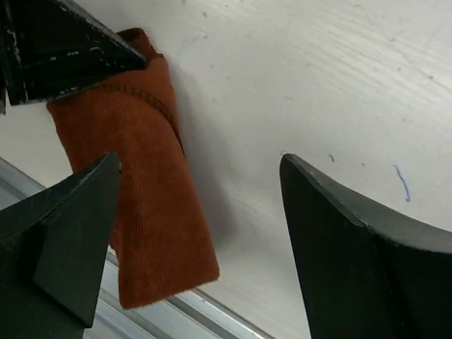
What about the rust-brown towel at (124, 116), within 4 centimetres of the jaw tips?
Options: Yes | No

No

